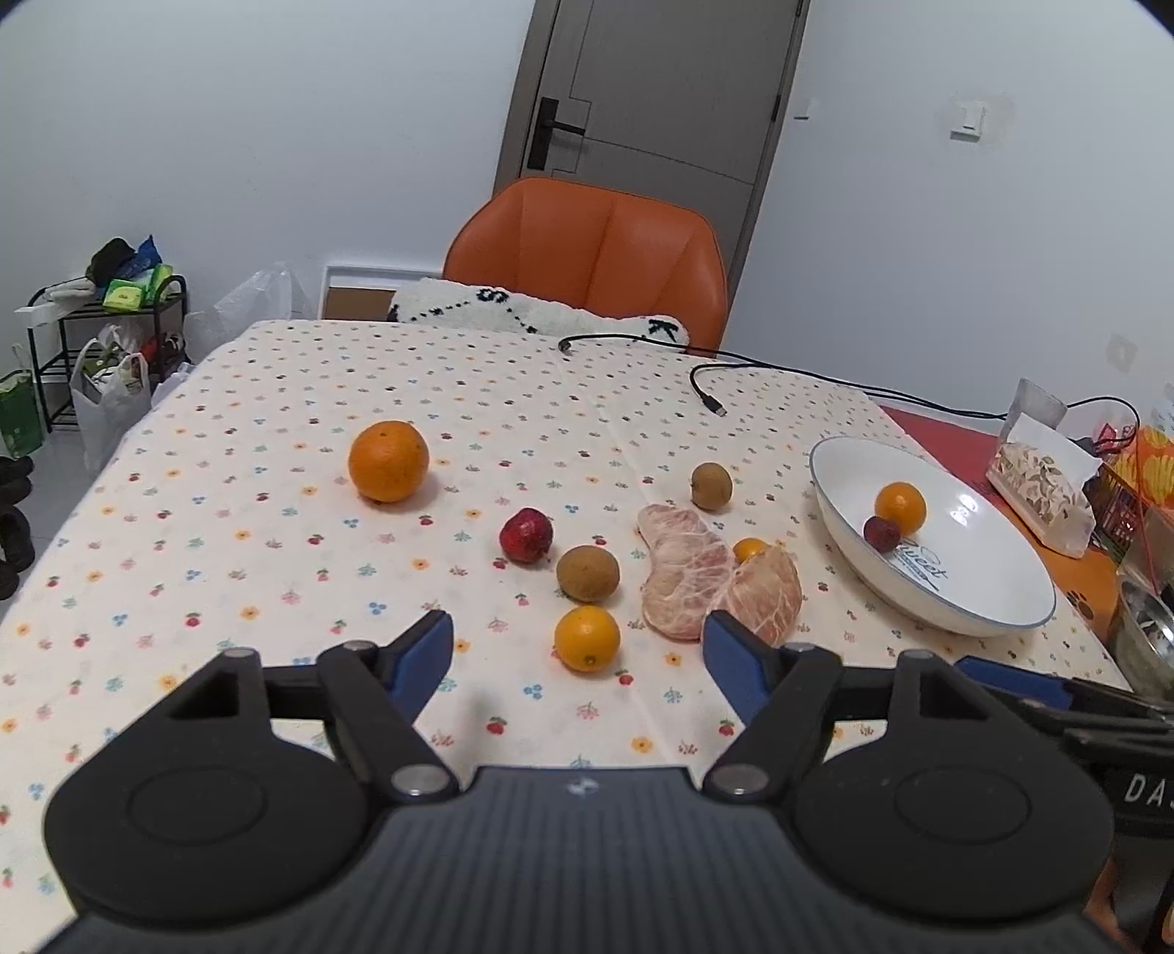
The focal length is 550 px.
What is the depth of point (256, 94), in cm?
108.6
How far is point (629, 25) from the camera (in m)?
1.213
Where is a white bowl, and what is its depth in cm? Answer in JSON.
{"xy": [968, 574], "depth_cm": 31.7}
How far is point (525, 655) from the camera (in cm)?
20.8
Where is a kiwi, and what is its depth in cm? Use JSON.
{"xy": [588, 571], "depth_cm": 23.3}
